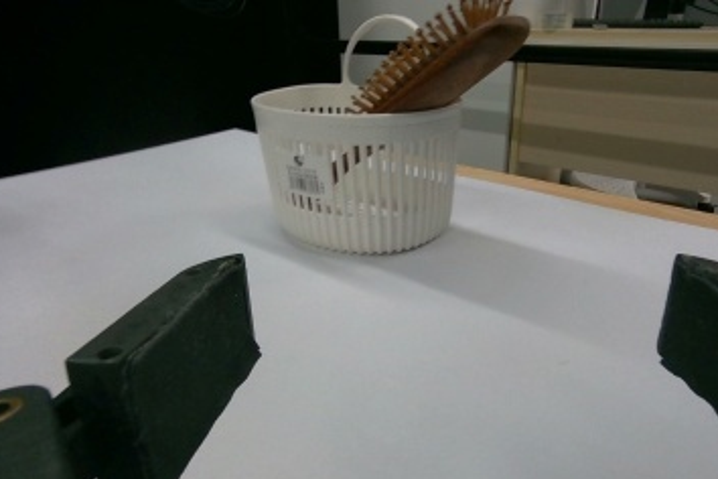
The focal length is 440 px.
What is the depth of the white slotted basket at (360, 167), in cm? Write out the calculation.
Physical size ≈ 14.2 cm
Opposite edges: (265, 159), (460, 119)
Size in the image = sqrt((460 - 265)^2 + (159 - 119)^2) = 199 px
Depth = focal length * physical size / size in the image = 440 * 14.2 / 199 = 31.4 cm
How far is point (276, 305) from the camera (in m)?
0.26
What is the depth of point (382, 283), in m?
0.29
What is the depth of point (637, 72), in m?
1.23
